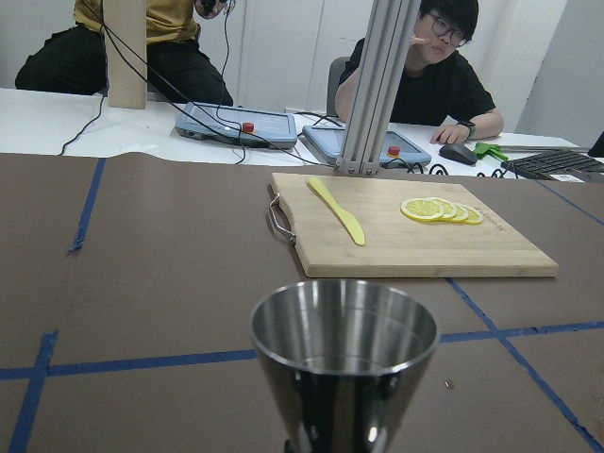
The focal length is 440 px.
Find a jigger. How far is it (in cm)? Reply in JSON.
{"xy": [344, 346], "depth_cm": 14.5}
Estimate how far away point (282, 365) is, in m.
0.11
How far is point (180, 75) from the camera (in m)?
1.40
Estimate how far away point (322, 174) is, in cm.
70.3
